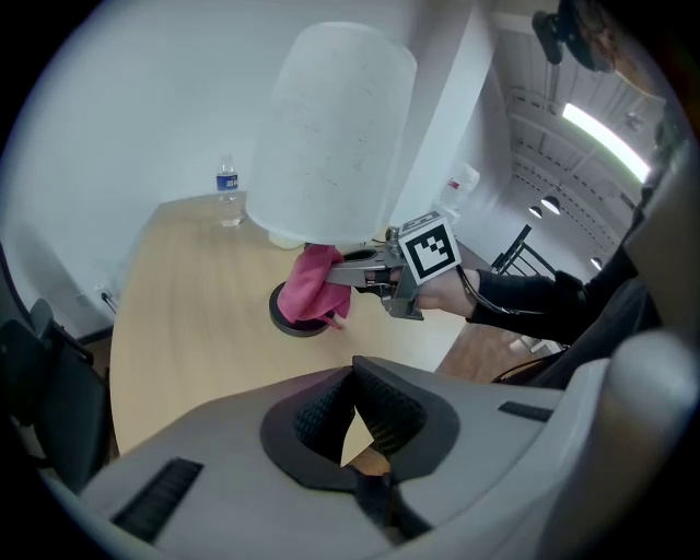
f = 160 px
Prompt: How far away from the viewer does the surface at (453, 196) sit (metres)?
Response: around 1.371 metres

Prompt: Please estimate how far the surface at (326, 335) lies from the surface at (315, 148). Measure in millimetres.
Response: around 285 millimetres

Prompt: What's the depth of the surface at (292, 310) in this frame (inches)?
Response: around 9.4 inches

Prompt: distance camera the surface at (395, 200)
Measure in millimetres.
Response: around 1107 millimetres

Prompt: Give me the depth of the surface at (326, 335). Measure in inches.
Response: around 11.7 inches

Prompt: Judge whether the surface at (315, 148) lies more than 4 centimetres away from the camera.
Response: yes

